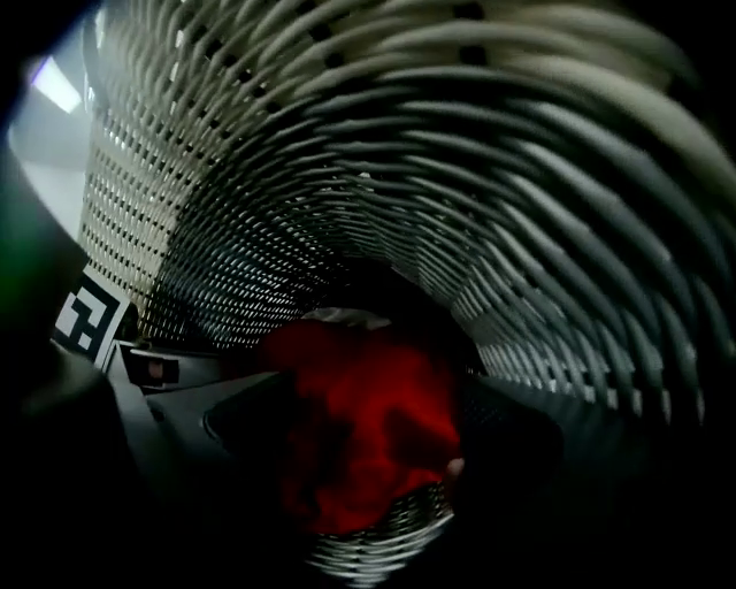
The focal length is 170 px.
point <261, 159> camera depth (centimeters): 8
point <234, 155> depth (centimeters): 8
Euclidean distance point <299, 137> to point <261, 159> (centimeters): 4
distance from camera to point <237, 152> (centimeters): 8
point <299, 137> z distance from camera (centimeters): 7
